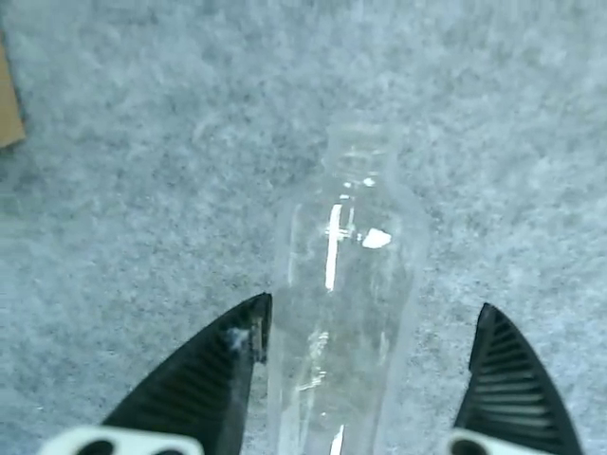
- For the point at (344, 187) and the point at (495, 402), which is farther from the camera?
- the point at (344, 187)
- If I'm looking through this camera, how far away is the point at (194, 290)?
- about 15.3 cm
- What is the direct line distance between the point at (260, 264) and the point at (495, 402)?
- about 8.5 cm
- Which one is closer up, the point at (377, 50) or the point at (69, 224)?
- the point at (377, 50)
